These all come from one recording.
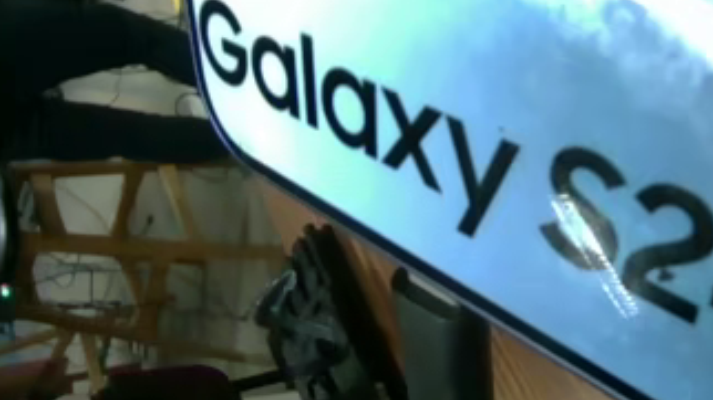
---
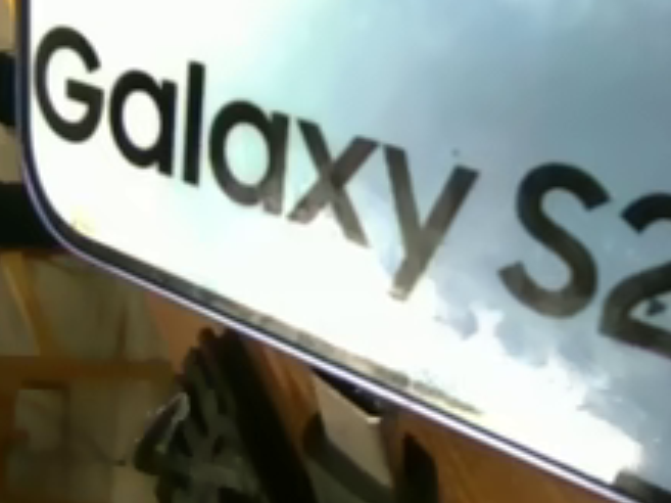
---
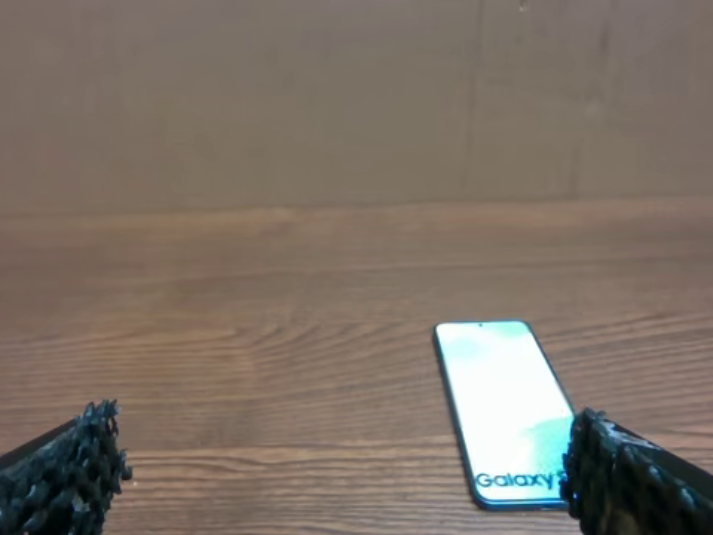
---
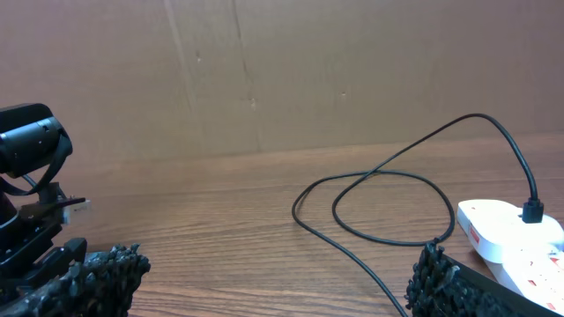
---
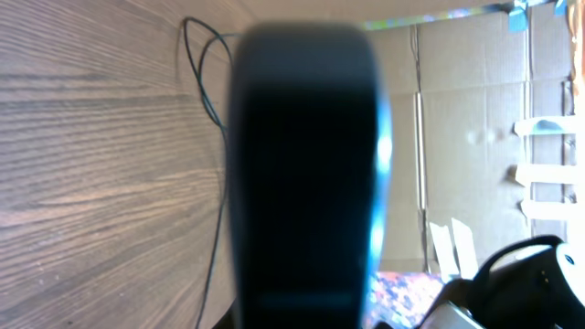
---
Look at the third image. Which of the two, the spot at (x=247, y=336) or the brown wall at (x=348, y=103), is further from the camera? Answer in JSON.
{"estimate": "brown wall at (x=348, y=103)"}
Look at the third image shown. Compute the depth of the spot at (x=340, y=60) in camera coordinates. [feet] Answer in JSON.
{"estimate_ft": 2}
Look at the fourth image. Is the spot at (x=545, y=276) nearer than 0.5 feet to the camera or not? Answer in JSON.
{"estimate": false}
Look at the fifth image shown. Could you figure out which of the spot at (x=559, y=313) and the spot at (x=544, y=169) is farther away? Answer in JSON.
{"estimate": "spot at (x=544, y=169)"}
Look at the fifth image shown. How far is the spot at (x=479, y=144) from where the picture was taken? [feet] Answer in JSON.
{"estimate_ft": 3}
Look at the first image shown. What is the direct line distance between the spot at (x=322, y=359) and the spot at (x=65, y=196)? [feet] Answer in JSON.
{"estimate_ft": 8}
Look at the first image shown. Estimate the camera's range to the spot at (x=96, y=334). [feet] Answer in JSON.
{"estimate_ft": 8}
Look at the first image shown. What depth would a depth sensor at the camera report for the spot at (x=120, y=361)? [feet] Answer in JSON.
{"estimate_ft": 8}
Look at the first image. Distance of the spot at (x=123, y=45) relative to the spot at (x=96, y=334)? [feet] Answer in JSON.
{"estimate_ft": 3}
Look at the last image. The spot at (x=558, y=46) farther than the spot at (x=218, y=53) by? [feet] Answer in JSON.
{"estimate_ft": 1}
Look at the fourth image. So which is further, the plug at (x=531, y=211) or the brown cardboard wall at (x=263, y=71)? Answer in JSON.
{"estimate": "brown cardboard wall"}
